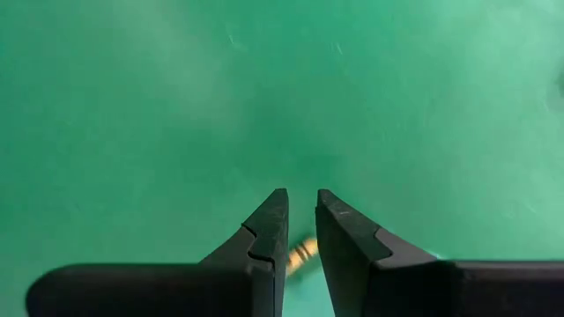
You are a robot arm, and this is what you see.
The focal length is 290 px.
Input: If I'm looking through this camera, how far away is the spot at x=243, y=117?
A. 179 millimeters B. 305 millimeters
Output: A. 179 millimeters
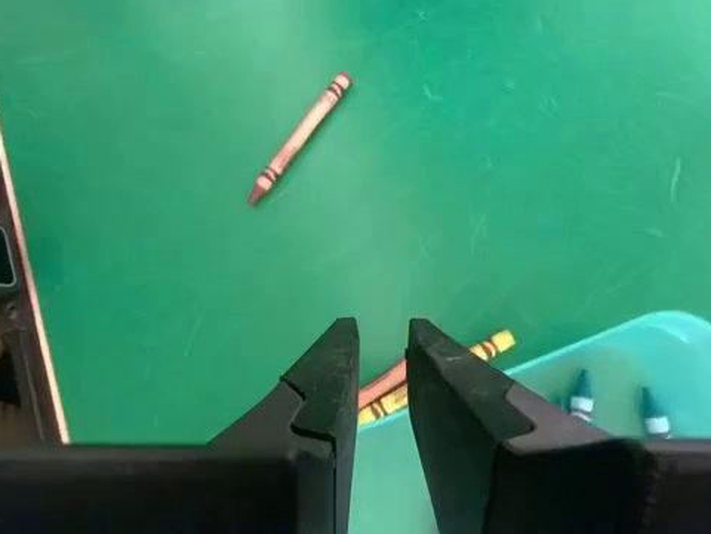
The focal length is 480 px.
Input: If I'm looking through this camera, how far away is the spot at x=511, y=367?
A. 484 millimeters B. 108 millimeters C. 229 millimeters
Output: C. 229 millimeters
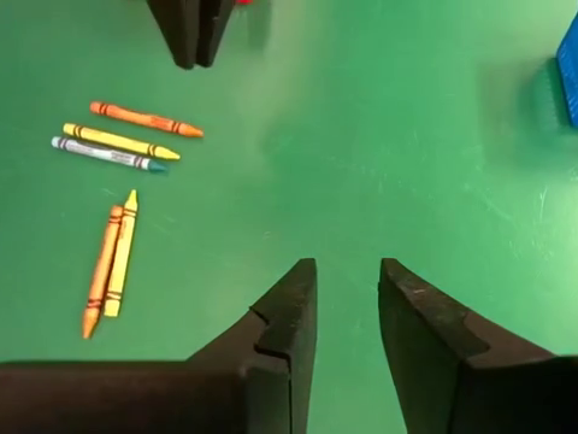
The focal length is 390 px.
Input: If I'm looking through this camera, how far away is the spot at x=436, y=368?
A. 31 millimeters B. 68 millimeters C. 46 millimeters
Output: B. 68 millimeters
